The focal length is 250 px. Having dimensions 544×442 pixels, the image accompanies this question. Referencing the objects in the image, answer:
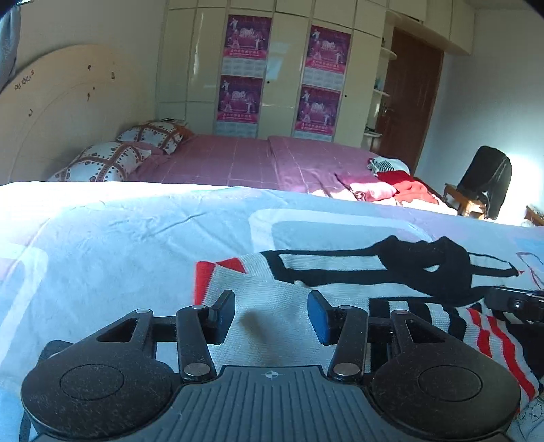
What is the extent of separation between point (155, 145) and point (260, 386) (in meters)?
1.530

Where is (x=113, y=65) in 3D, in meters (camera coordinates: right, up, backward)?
(-0.942, 1.020, -1.044)

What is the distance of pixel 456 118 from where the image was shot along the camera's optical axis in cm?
231.6

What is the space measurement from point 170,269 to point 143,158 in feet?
3.376

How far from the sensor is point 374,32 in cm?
172.6

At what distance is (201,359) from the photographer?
6.6 centimetres

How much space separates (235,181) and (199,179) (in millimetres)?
161

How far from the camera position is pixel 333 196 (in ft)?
3.218

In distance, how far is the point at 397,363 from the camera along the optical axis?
6.0cm

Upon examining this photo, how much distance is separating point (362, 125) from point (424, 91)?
130.0cm

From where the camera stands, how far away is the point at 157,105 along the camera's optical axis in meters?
2.025

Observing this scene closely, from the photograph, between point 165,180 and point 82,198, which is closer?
point 82,198

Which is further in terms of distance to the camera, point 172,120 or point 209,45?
point 172,120

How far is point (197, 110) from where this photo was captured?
2.116 meters

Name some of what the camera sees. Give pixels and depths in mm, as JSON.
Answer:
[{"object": "dark coat", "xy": [486, 184], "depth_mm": 1853}, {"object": "pink bed", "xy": [245, 160], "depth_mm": 1360}, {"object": "small white knit garment", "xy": [282, 299], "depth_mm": 171}, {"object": "black collar", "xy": [428, 262], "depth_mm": 252}, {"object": "brown door", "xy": [411, 99], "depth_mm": 2569}, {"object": "pale patterned bedsheet", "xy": [102, 252], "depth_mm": 202}]

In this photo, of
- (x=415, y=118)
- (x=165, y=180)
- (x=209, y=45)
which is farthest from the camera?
(x=415, y=118)

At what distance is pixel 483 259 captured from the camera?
10.85 inches

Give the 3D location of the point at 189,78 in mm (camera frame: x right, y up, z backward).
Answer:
(-751, 1446, -1919)
